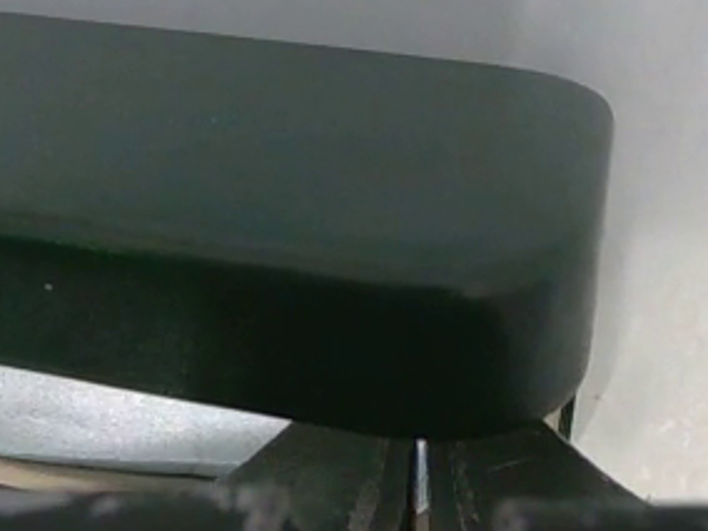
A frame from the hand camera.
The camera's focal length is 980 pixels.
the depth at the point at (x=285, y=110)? 4.8 inches
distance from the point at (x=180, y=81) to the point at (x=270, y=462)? 2.4 inches
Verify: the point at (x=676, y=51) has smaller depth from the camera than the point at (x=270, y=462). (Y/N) N
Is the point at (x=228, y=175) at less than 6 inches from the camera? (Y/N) Y
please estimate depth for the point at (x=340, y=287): 3.4 inches
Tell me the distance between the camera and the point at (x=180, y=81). 5.1 inches
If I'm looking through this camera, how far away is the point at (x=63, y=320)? 3.7 inches
